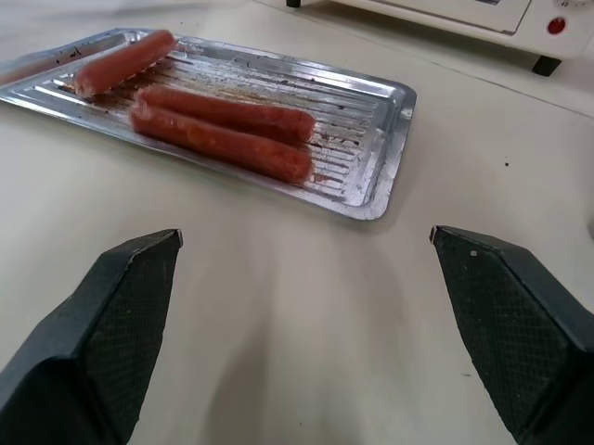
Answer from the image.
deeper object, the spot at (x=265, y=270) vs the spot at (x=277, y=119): The spot at (x=277, y=119).
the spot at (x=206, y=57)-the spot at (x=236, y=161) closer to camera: The spot at (x=236, y=161).
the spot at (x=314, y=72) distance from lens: 26 cm.
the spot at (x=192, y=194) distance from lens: 17 cm.
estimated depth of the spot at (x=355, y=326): 13 cm.
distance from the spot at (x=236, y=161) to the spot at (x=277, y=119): 4 cm.
